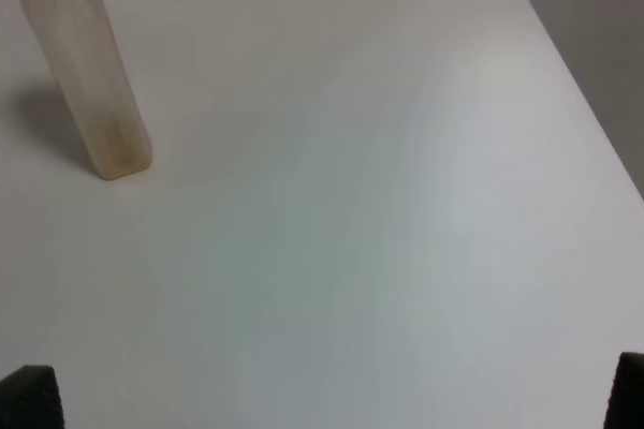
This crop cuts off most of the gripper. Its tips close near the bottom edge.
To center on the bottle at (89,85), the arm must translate left.
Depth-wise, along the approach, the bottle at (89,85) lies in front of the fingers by 31cm.
